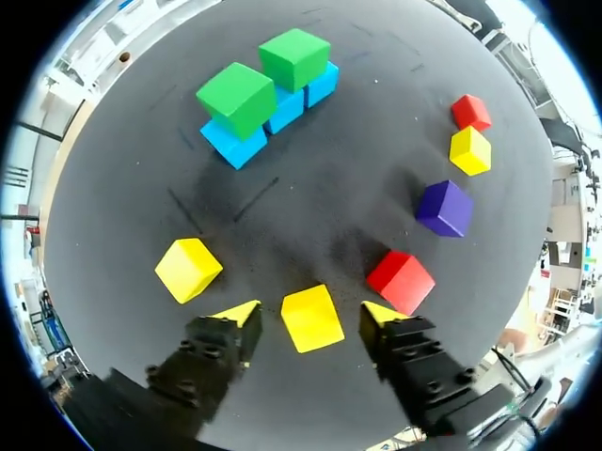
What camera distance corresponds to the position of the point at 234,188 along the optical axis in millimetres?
131

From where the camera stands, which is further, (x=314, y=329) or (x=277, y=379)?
(x=277, y=379)

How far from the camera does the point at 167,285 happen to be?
0.327ft

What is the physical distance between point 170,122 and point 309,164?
13.8cm

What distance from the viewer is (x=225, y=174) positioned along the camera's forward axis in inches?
5.16

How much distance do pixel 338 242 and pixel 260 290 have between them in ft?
0.210

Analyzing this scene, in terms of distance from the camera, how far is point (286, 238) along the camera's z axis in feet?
0.436

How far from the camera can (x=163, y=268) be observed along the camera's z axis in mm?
100

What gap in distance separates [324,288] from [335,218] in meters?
0.048

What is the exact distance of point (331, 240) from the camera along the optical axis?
0.440ft

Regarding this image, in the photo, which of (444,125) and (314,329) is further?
(444,125)

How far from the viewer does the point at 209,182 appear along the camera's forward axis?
130 mm

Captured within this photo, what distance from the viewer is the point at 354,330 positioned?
0.135 m

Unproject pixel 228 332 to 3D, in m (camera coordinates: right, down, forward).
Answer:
(-0.034, 0.043, 0.069)

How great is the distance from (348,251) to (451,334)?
14.6cm

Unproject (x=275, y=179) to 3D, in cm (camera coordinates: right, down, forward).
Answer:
(-2.4, -3.4, 13.3)
